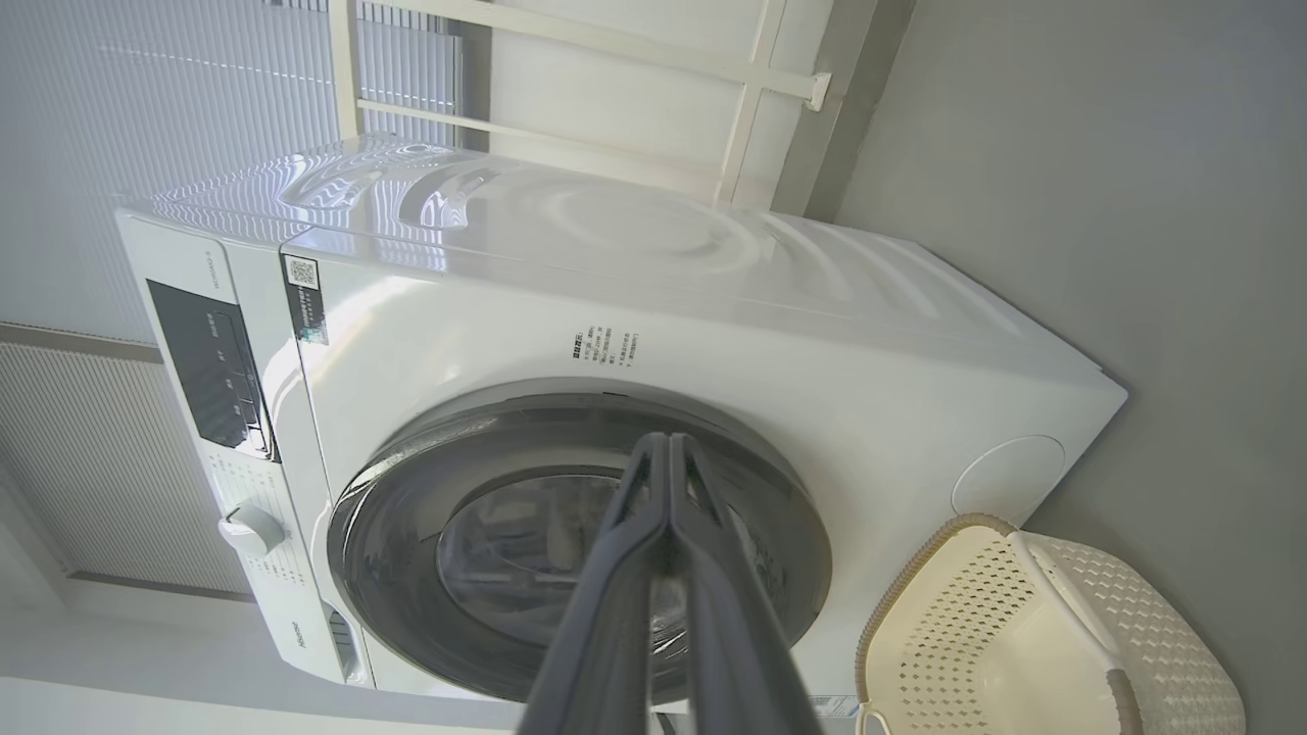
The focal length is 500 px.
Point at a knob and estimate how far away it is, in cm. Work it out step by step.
Pixel: (251, 530)
Opposite edges: (232, 509), (270, 551)
Size in the image = √((270 - 232)² + (551 - 509)²) = 57 px
Physical size ≈ 5.2 cm
Distance from the camera = focal length × physical size / size in the image = 500 × 5.2 / 57 = 45.6 cm
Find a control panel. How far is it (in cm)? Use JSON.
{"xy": [210, 366], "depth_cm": 37.3}
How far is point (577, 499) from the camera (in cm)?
45.5
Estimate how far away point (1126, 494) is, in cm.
41.5
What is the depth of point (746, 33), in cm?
95.8
